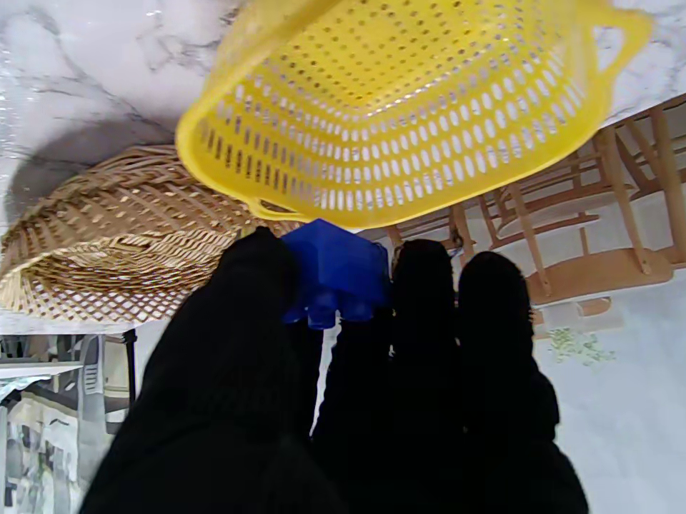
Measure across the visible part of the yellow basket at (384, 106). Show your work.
Physical span: about 17.5 cm
Opposite edges: (185, 114), (606, 114)
Span in the image = 606 - 185 = 421 px
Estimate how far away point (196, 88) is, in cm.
21.9
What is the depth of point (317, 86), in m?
0.22
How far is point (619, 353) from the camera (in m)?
0.50
